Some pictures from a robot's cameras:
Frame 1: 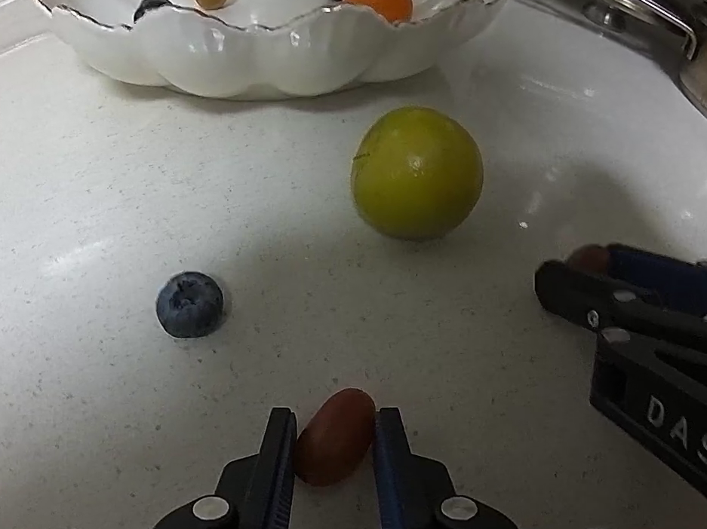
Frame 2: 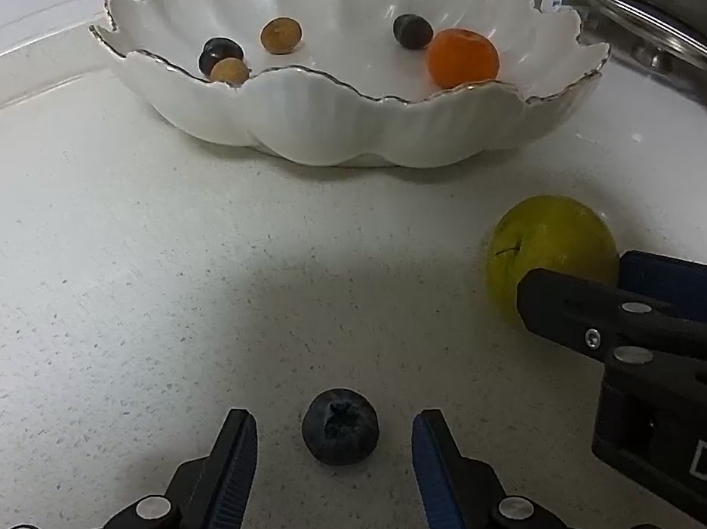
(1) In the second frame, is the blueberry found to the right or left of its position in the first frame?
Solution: Right
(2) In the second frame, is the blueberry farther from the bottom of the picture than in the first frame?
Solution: No
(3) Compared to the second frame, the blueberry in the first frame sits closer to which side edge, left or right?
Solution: Left
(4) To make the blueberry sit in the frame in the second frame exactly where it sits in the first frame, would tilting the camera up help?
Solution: No
